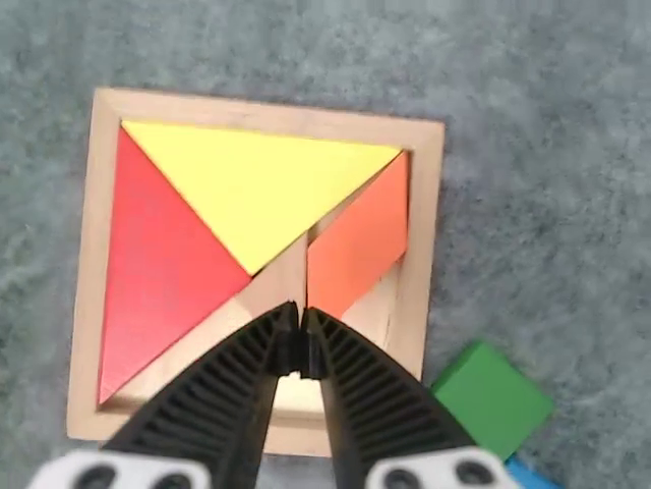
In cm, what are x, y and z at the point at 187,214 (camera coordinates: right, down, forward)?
(-5.2, -1.1, 16.0)

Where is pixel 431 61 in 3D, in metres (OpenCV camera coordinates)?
(0.036, -0.068, 0.171)

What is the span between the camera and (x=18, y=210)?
0.542 feet

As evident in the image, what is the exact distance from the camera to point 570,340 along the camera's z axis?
6.87 inches

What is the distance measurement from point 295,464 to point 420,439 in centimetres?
10.6

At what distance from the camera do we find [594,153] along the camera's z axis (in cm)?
17.3

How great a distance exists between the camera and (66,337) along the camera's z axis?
167mm

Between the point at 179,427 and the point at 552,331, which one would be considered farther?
the point at 552,331

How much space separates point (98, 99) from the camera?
0.529ft

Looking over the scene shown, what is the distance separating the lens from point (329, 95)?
170 mm

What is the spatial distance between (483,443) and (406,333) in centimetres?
4.8

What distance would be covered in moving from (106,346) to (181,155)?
2.83 inches

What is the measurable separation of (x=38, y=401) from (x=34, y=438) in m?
0.014

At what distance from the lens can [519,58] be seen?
0.172 meters

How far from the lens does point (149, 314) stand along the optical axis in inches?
6.33

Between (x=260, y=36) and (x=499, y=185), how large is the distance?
0.105 meters

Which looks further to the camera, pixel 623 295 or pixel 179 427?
pixel 623 295

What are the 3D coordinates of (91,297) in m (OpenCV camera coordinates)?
(-0.085, 0.018, 0.161)

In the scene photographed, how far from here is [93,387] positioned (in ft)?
0.529

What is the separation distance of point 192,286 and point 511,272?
0.117 m

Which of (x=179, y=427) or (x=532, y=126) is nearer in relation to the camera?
(x=179, y=427)
